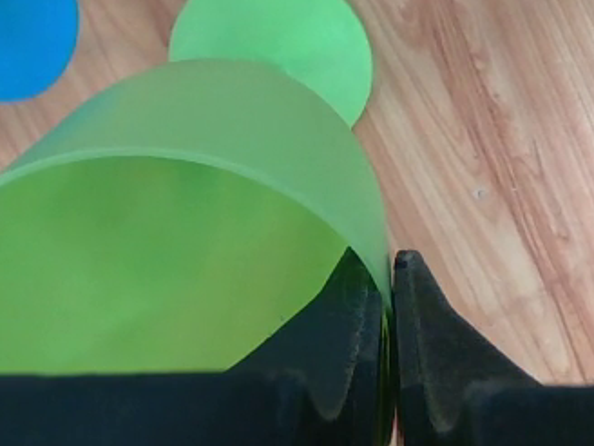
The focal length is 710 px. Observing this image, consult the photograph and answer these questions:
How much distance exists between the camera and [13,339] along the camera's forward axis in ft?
0.480

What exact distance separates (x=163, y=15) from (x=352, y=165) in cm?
17.0

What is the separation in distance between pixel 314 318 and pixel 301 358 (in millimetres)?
15

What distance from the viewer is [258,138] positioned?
118 mm

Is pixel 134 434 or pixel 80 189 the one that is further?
pixel 80 189

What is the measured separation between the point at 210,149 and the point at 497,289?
0.206 meters

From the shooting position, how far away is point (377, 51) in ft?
0.871

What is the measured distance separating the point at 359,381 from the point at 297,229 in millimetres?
105

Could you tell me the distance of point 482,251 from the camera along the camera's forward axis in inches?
11.12

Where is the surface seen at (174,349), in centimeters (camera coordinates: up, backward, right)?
(-2.9, -17.3, -2.8)

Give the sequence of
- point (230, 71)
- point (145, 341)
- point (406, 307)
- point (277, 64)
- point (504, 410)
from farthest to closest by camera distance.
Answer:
point (277, 64) > point (145, 341) > point (230, 71) > point (406, 307) > point (504, 410)

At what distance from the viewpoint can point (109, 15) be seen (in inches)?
11.21

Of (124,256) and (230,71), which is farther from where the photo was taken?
(124,256)

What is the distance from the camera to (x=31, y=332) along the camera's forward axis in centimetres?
15.1

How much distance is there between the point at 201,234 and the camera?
0.186m

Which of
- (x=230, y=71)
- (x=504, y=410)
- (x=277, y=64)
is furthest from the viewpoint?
(x=277, y=64)

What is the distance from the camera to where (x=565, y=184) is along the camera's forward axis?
0.266m

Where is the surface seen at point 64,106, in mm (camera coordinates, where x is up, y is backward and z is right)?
(49, -302, -95)

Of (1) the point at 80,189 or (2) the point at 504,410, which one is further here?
(1) the point at 80,189

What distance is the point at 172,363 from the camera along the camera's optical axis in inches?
6.71

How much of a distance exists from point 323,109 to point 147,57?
0.521ft

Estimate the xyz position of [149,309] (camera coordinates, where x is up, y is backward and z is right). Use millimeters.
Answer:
(-20, -176, -34)

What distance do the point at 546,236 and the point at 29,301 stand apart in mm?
196
